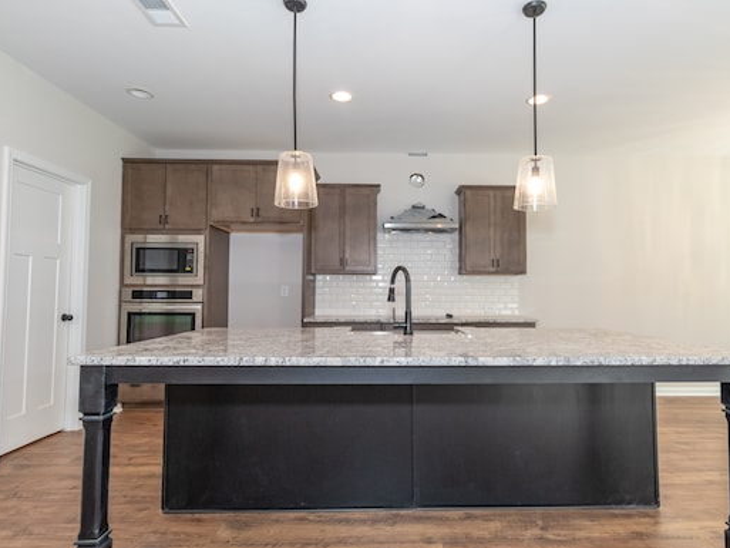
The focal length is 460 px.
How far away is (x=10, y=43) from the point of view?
2978 millimetres

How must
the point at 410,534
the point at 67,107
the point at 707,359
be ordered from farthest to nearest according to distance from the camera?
the point at 67,107
the point at 410,534
the point at 707,359

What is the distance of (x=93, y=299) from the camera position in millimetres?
4029

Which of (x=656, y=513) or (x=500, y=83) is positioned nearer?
(x=656, y=513)

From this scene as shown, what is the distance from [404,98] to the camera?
11.7 ft

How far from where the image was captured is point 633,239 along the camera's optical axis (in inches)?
189

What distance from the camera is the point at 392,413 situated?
87.3 inches

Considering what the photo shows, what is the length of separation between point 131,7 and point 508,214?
11.2 ft

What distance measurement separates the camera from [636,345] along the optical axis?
6.13 ft

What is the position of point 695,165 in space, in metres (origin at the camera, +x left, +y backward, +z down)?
(-3.58, -4.77, -1.17)

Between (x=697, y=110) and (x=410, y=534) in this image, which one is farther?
(x=697, y=110)

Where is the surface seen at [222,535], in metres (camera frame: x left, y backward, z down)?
(0.63, -2.08, 1.17)

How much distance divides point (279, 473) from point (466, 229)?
10.0ft

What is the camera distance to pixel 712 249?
4.73 m

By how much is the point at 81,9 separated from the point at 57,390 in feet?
9.01

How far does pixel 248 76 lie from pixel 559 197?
11.1 ft

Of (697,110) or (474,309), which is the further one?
(474,309)

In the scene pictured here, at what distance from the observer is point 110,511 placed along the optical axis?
2.34 m

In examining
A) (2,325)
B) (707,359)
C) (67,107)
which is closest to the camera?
(707,359)

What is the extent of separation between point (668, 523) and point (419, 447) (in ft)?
4.01

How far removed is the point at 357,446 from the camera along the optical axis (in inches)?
87.4

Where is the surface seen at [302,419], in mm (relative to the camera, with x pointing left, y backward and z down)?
(295, -2233, 699)

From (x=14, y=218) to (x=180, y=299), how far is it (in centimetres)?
135
